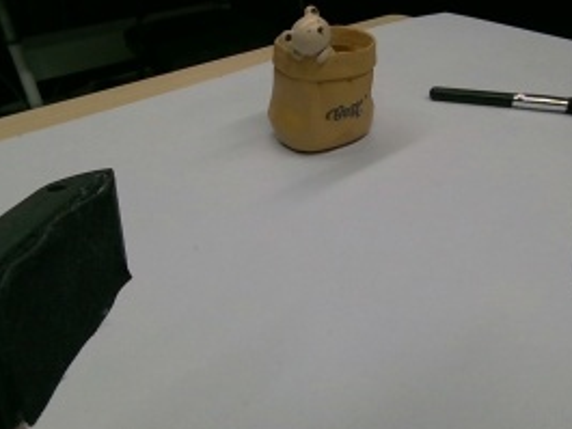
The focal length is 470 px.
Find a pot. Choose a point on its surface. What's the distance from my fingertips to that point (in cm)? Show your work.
Where the fingertips would meet: at (359, 193), depth ~ 11.2 cm
Pot: at (322, 89), depth ~ 33.8 cm
Ahead = object depth - fingertip depth = 33.8 - 11.2 = 22.6 cm
Right of the fingertips ~ -0.6 cm
Down from the fingertips ~ -7.1 cm
Total distance = sqrt(ahead**2 + right**2 + down**2) = sqrt(22.6**2 + (-0.6)**2 + (-7.1)**2) = 23.7 cm
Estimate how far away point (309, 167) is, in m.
0.353
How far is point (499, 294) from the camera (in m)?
0.246
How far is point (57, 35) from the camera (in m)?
1.556
